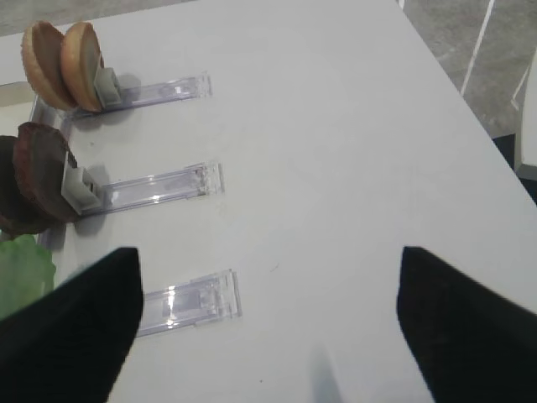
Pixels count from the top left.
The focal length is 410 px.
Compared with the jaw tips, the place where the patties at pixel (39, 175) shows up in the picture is higher.
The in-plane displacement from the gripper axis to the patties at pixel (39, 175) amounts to 19 centimeters to the left and 4 centimeters down.
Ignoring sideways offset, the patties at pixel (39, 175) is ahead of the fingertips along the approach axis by 21 centimeters.
